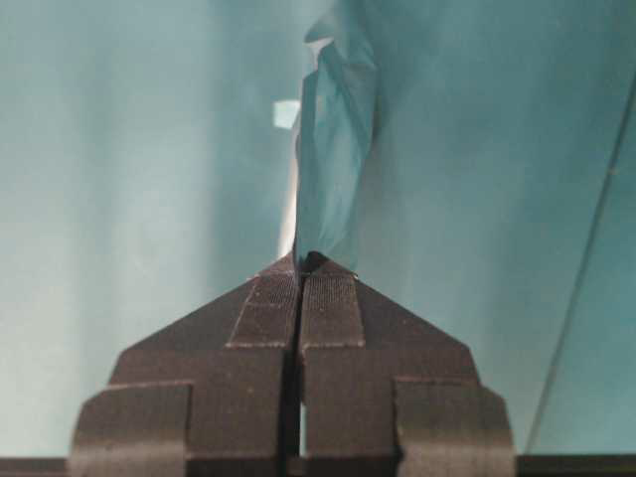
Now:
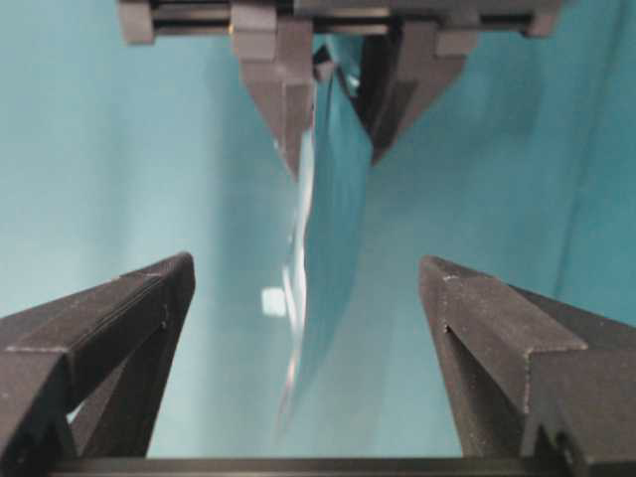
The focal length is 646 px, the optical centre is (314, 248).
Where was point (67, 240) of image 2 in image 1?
[48, 226]
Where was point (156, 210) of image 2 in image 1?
[144, 193]
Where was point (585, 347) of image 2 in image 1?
on the gripper
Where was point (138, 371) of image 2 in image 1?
on the gripper
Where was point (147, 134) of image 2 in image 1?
[130, 112]
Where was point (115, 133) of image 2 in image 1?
[94, 111]
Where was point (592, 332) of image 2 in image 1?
on the gripper
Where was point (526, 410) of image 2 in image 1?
on the gripper
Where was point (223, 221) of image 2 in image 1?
[218, 205]
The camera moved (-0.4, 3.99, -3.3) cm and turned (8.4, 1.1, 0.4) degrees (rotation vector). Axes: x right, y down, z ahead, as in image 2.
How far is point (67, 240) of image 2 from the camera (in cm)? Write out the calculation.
Match in image 1: (48, 226)
Lens distortion: small
Without the rotation = (48, 226) rotated by (-8.4, -1.1, -0.4) degrees = (32, 323)
Parallax in y = 323 − 240 = 83 px
Pixels from centre = 323 − 248 = 75 px
Depth = (focal length × move down − pixels from centre × move ahead) / parallax = (646 × 3.99 − 75 × (-3.3)) / 83 = (2577.54 − (-247.5)) / 83 = 2825.04 / 83 = 34.0 cm
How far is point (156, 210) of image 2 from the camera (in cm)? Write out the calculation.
Match in image 1: (144, 193)
Lens distortion: small
Without the rotation = (144, 193) rotated by (-8.4, -1.1, -0.4) degrees = (131, 289)
Parallax in y = 289 − 210 = 79 px
Pixels from centre = 289 − 248 = 41 px
Depth = (focal length × move down − pixels from centre × move ahead) / parallax = (646 × 3.99 − 41 × (-3.3)) / 79 = (2577.54 − (-135.3)) / 79 = 2712.84 / 79 = 34.3 cm
